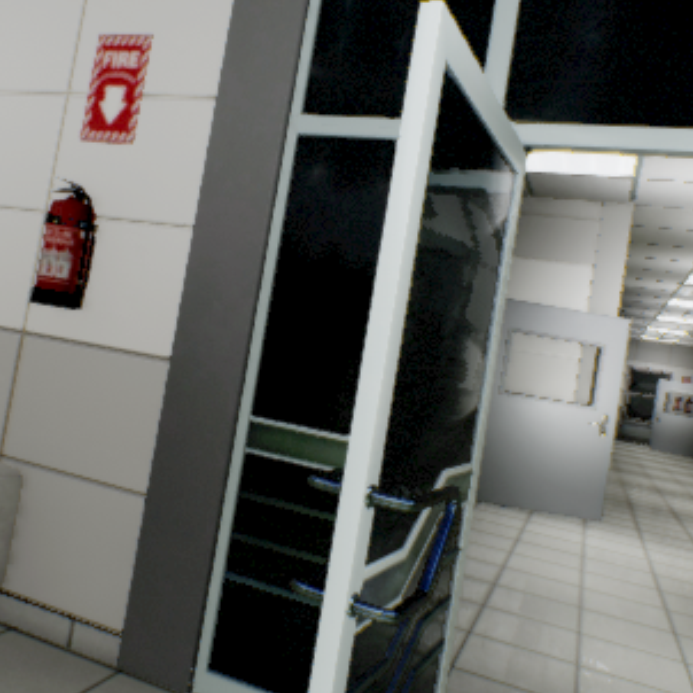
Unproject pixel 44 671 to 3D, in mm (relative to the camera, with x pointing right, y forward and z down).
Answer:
(-1040, 2507, 1103)

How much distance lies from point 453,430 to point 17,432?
1792 millimetres

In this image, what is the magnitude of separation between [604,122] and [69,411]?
216 centimetres

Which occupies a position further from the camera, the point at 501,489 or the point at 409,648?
the point at 501,489

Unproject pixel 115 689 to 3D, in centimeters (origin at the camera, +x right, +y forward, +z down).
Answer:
(-78, 249, 115)

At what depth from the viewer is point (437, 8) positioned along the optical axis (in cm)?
148

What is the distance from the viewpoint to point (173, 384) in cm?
264

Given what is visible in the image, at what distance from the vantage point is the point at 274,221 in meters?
2.59

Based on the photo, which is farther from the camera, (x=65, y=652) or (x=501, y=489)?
(x=501, y=489)

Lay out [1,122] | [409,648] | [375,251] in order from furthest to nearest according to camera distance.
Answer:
[1,122] → [375,251] → [409,648]

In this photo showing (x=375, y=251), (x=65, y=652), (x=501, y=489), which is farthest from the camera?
(x=501, y=489)

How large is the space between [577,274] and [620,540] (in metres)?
2.74

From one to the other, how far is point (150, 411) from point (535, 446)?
5510 millimetres

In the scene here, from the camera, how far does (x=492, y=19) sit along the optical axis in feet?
7.96

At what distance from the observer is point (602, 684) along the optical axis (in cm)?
339

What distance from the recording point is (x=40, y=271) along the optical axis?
2.66 meters

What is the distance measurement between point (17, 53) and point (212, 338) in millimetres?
1599

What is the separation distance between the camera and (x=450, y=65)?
5.20ft

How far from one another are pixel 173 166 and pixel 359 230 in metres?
0.79

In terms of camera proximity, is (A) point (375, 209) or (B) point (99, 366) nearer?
(A) point (375, 209)

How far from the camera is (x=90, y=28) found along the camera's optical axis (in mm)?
2893

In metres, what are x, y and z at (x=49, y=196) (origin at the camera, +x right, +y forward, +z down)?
(-1.23, 2.90, -0.62)

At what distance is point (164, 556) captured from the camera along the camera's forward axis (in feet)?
8.56
